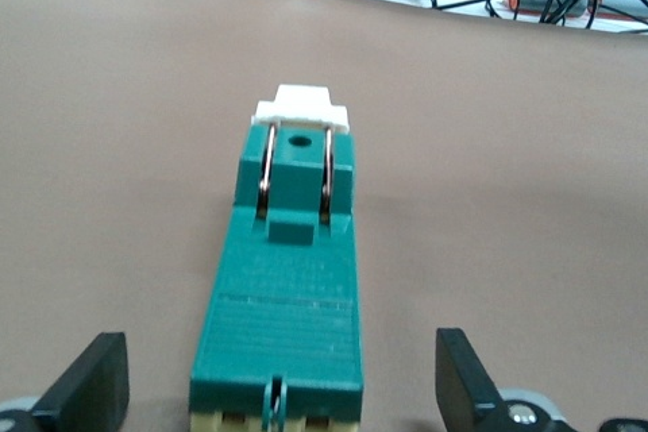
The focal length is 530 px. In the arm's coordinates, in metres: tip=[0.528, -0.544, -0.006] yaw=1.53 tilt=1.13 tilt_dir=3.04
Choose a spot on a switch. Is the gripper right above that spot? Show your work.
Switch: pixel (286, 274)
Going straight down, the gripper lands at: (284, 341)
Error right in the picture ≈ -0.002 m
Error up in the picture ≈ 0.002 m
Picture right, in the arm's axes = (cos(yaw), sin(yaw)) = (cos(1.53), sin(1.53)) = (0.041, 0.999)
Picture up, in the arm's axes = (-sin(yaw), cos(yaw)) = (-0.999, 0.041)
Move = error right · picture right + error up · picture up = -0.002 · (0.041, 0.999) + 0.002 · (-0.999, 0.041) = (-0.002, -0.002) m
New position = tip + move = (0.528, -0.544) + (-0.002, -0.002) = (0.526, -0.546) m
Length of the move = √((-0.002)² + (-0.002)²) = 0.003 m
Lined up (within 0.02 m)? 0.003 < 0.02, so yes
